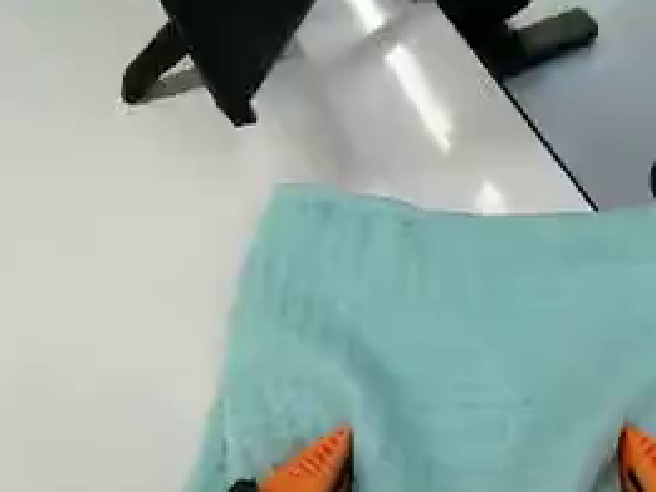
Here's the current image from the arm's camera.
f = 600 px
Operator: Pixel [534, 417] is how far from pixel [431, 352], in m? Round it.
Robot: 0.04
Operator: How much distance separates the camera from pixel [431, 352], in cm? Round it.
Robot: 19
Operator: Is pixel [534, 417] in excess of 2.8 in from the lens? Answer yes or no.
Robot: yes
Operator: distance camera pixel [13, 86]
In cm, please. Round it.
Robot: 33
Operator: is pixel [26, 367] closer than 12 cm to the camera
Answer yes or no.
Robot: no
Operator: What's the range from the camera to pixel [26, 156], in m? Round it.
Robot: 0.31
